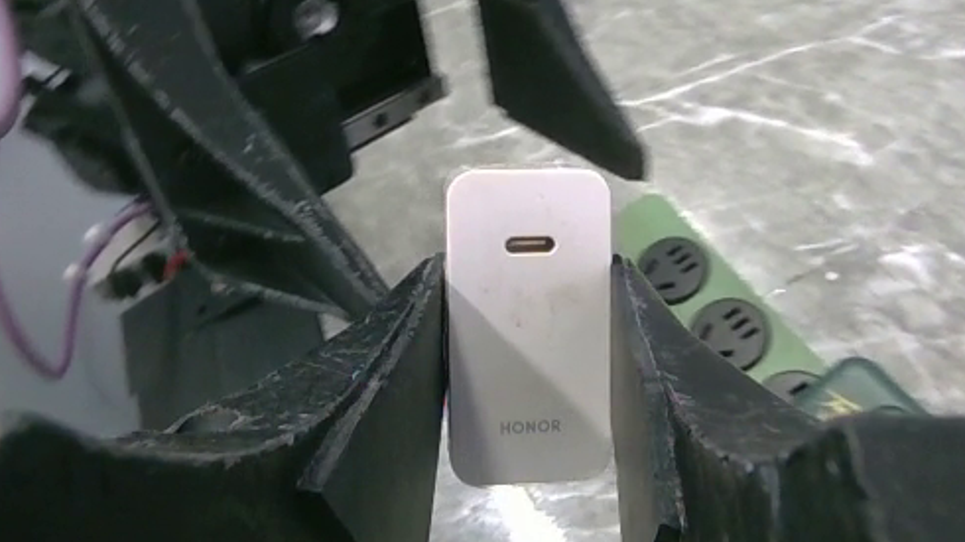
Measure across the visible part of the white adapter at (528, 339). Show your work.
Actual size ≈ 5.3 cm
Edges: (528, 170), (528, 481)
Size in pixels = 481 - 170 = 311 px
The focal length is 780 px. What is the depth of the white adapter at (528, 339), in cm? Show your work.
Depth = focal length · actual size / size in pixels = 780 · 5.3 / 311 = 13.3 cm
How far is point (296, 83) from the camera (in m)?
0.233
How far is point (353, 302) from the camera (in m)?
0.194
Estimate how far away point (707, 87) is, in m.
0.469
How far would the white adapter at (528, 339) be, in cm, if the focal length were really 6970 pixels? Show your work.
Depth = focal length · actual size / size in pixels = 6970 · 5.3 / 311 = 118.8 cm
